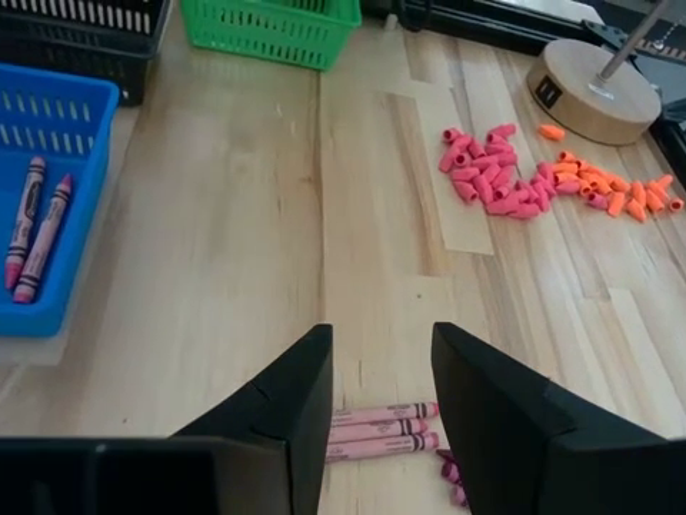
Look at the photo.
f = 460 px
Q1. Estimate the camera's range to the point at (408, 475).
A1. I'd say 9.7 inches.

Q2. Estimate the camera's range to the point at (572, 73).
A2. I'd say 18.9 inches.

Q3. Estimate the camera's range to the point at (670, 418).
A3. I'd say 12.3 inches.

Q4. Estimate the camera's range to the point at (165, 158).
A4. I'd say 12.8 inches.

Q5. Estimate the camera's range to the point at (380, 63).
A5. I'd say 18.1 inches.

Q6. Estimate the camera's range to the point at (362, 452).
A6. I'd say 9.5 inches.

